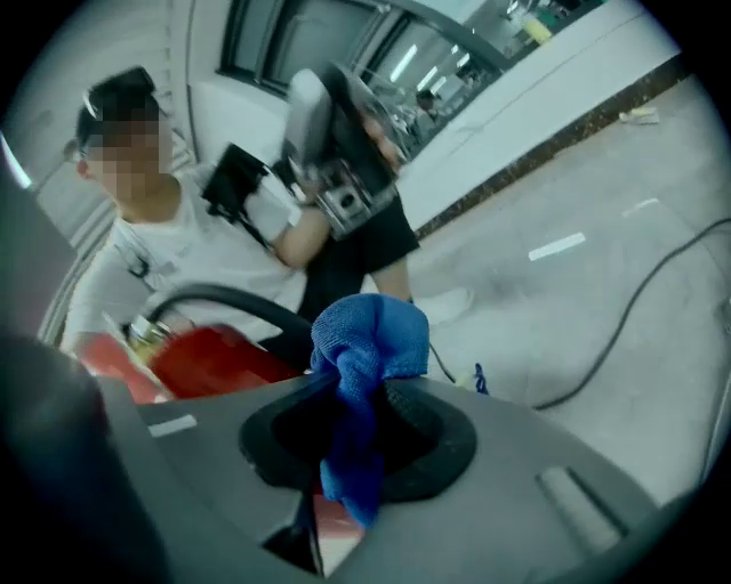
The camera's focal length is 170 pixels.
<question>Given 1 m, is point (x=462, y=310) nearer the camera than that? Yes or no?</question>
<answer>yes</answer>
